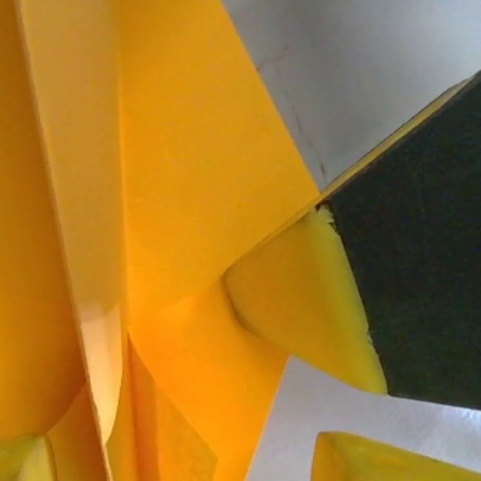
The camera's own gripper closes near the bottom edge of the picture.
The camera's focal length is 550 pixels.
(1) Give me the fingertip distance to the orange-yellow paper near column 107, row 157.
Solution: That's about 7.3 cm.
